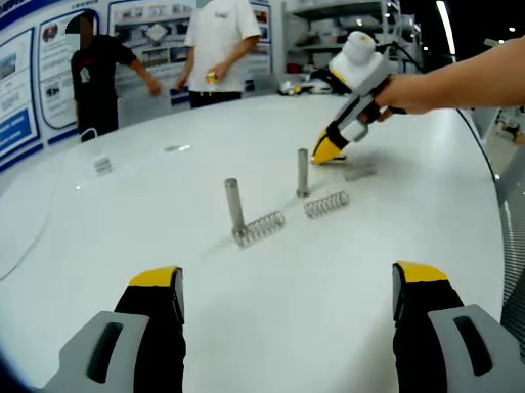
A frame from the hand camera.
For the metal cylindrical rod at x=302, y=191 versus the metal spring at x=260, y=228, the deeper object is the metal cylindrical rod.
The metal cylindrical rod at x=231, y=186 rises 2.3 in from the table.
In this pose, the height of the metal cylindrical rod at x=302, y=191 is 2.2 in.
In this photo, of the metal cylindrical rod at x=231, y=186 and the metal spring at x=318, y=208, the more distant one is the metal spring.
